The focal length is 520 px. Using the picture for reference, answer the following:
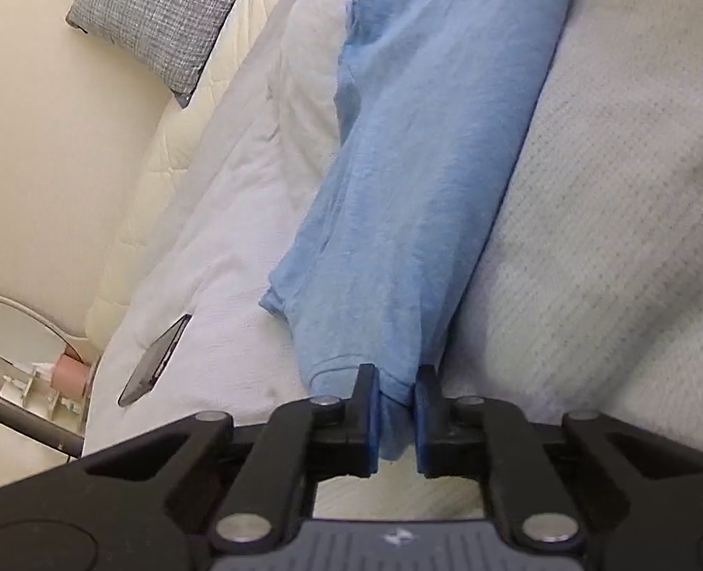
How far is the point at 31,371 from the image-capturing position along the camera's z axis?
5.074ft

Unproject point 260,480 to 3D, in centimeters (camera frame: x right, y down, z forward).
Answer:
(-1.4, 2.9, 7.6)

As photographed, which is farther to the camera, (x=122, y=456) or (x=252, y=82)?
(x=252, y=82)

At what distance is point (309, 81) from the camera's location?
39.1 centimetres

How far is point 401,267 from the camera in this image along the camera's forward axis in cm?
15.2

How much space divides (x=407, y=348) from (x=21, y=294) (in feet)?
5.33

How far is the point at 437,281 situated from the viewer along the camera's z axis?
0.14 metres

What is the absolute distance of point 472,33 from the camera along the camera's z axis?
0.18 meters

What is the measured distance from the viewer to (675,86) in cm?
10.6

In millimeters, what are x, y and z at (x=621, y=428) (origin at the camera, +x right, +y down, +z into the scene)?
(49, 27, 85)

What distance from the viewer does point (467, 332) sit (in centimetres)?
14.7

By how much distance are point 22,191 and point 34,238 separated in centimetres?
14.5

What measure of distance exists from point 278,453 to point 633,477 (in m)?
0.06

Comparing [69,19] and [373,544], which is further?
[69,19]

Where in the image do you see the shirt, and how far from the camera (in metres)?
(437, 141), 0.166 metres

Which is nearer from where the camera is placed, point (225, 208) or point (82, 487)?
point (82, 487)

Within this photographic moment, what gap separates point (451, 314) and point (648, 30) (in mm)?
103

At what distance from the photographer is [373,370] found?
0.14 meters
